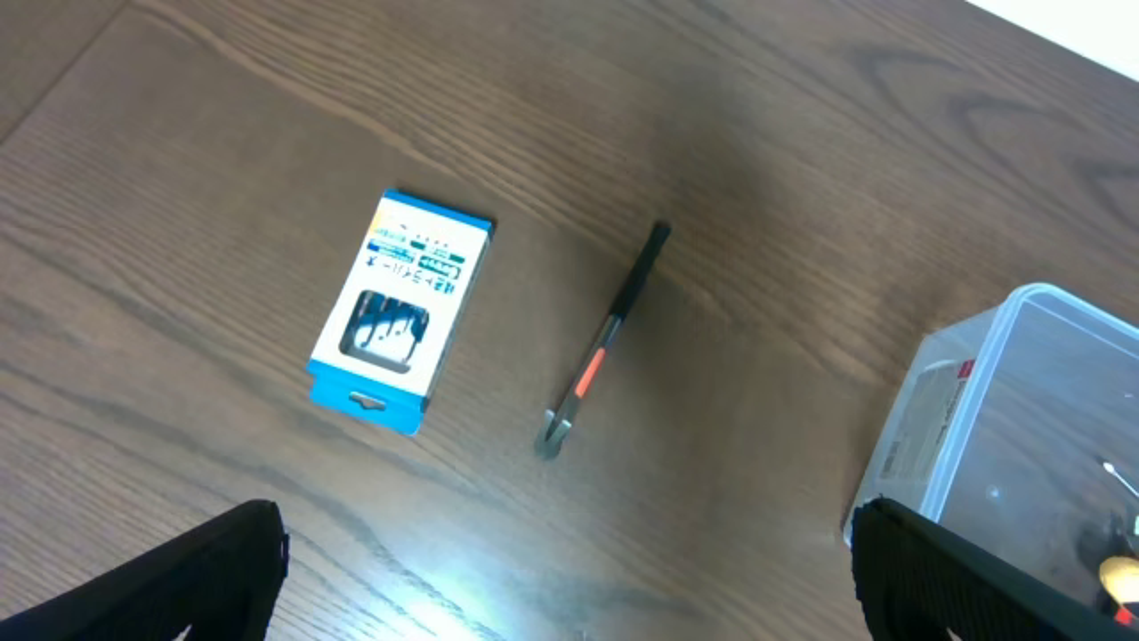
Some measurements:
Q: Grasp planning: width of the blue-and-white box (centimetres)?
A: Roughly 7.8 centimeters.
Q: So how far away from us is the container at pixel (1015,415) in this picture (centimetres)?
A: I'd say 40.6 centimeters.
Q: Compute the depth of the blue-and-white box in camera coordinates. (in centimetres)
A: Its depth is about 37.8 centimeters.
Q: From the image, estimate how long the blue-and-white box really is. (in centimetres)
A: Somewhere around 15.1 centimeters.
